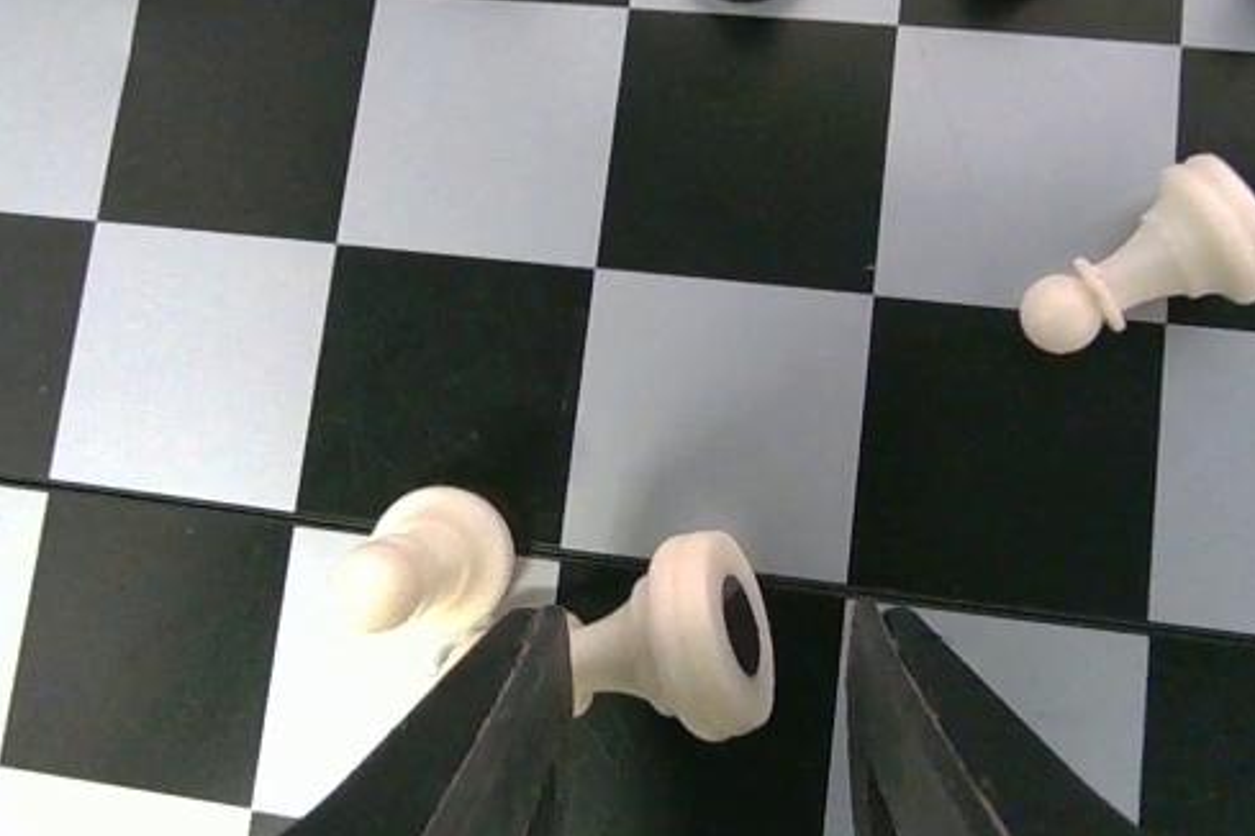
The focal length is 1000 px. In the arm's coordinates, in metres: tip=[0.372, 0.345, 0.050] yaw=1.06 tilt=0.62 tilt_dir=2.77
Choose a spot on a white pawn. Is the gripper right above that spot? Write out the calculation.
White pawn: pixel (1204, 242)
Where the gripper would land: (707, 668)
Error right in the image ≈ 0.048 m
Error up in the image ≈ 0.041 m
Image right, in the arm's axes = (cos(yaw), sin(yaw)) = (cos(1.06), sin(1.06)) = (0.489, 0.872)
Image up, in the arm's axes = (-sin(yaw), cos(yaw)) = (-0.872, 0.489)
Move = error right · image right + error up · image up = 0.048 · (0.489, 0.872) + 0.041 · (-0.872, 0.489) = (-0.012, 0.062) m
Target = tip + move = (0.372, 0.345) + (-0.012, 0.062) = (0.360, 0.407) m
Distance to move = √((-0.012)² + 0.062²) = 0.063 m
Lined up (within 0.02 m)? 0.063 ≥ 0.02, so no
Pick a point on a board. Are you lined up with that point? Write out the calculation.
Board: pixel (275, 229)
Where the gripper would land: (707, 668)
Error right in the image ≈ -0.054 m
Error up in the image ≈ 0.048 m
Image right, in the arm's axes = (cos(yaw), sin(yaw)) = (cos(1.06), sin(1.06)) = (0.489, 0.872)
Image up, in the arm's axes = (-sin(yaw), cos(yaw)) = (-0.872, 0.489)
Move = error right · image right + error up · image up = -0.054 · (0.489, 0.872) + 0.048 · (-0.872, 0.489) = (-0.068, -0.024) m
Target = tip + move = (0.372, 0.345) + (-0.068, -0.024) = (0.304, 0.321) m
Distance to move = √((-0.068)² + (-0.024)²) = 0.072 m
Lined up (within 0.02 m)? 0.072 ≥ 0.02, so no
